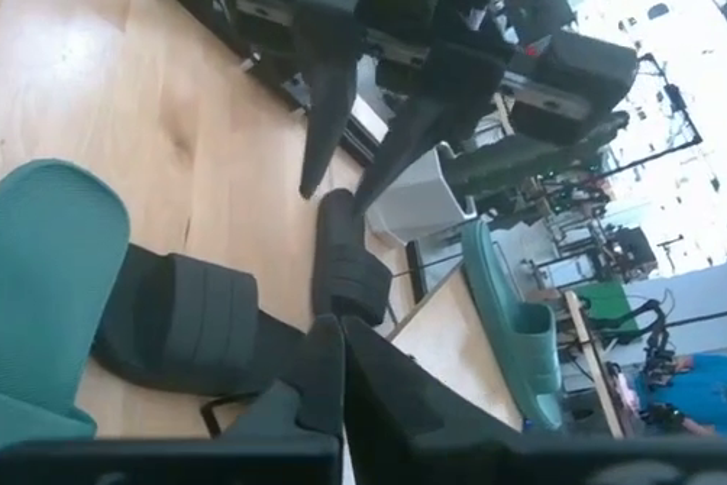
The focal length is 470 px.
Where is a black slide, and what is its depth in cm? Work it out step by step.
Location: (183, 326)
Endpoints: (183, 393), (218, 266)
Apparent span = sqrt((218 - 183)**2 + (393 - 266)**2) = 132 px
Actual span ~ 9.2 cm
Distance = focal length * actual span / apparent span = 470 * 9.2 / 132 = 32.8 cm
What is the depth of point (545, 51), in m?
0.186
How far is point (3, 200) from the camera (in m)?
0.234
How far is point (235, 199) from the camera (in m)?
0.457
